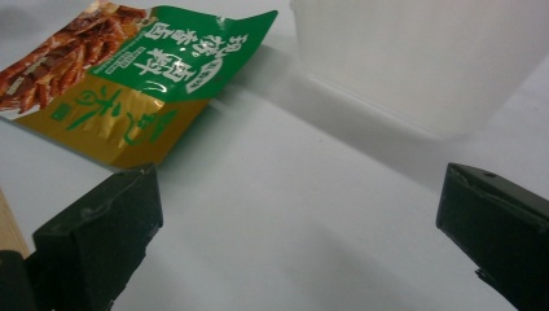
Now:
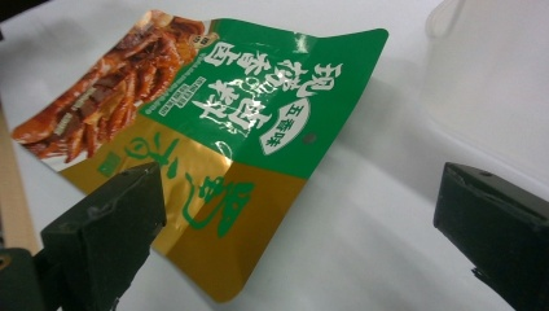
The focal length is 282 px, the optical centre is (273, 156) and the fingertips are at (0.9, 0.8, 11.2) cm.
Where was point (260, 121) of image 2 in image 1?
[187, 76]
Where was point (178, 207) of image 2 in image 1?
[120, 134]
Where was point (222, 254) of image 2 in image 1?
[151, 154]
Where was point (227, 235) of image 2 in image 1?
[154, 141]
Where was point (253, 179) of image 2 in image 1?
[176, 108]
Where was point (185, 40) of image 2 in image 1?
[129, 22]
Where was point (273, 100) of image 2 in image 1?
[198, 61]
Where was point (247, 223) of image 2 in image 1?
[170, 132]
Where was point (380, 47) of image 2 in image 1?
[271, 21]
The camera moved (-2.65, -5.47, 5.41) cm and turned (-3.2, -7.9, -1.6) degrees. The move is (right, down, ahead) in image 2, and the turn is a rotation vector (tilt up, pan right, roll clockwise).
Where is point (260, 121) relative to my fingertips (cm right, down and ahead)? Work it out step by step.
Same point in image 1: (187, 76)
Lens distortion: small
Without the rotation = (187, 76) rotated by (3.2, 7.9, 1.6) degrees = (229, 60)
Shift in y = 60 - 121 = -61 px
Pixels from centre = 60 - 156 = -96 px
Depth = (focal length × move down - pixels from centre × move ahead) / shift = (282 × (-5.47) - (-96) × 5.41) / (-61) = (-1542.54 - (-519.36)) / (-61) = -1023.18 / (-61) = 16.8 cm
Right of the camera = (x - centre x) × depth / focal length = (260 - 273) × 16.8 / 282 = -0.8 cm
Down from the camera = (y - centre y) × depth / focal length = (121 - 156) × 16.8 / 282 = -2.1 cm
From the fingertips = (right, down, depth) - fingertips = (-0.8, -2.1, 16.8) - (0.9, 0.8, 11.2) = (-1.7, -2.9, 5.6) cm
Between the fingers? no
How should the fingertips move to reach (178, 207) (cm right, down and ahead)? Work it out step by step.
Same point in image 1: (120, 134)
Lens distortion: small
Without the rotation = (120, 134) rotated by (3.2, 7.9, 1.6) degrees = (167, 116)
Shift in y = 116 - 207 = -91 px
Pixels from centre = 116 - 156 = -40 px
Depth = (focal length × move down - pixels from centre × move ahead) / shift = (282 × (-5.47) - (-40) × 5.41) / (-91) = (-1542.54 - (-216.4)) / (-91) = -1326.14 / (-91) = 14.6 cm
Right of the camera = (x - centre x) × depth / focal length = (178 - 273) × 14.6 / 282 = -4.9 cm
Down from the camera = (y - centre y) × depth / focal length = (207 - 156) × 14.6 / 282 = 2.6 cm
From the fingertips = (right, down, depth) - fingertips = (-4.9, 2.6, 14.6) - (0.9, 0.8, 11.2) = (-5.8, 1.8, 3.4) cm
Between the fingers? no
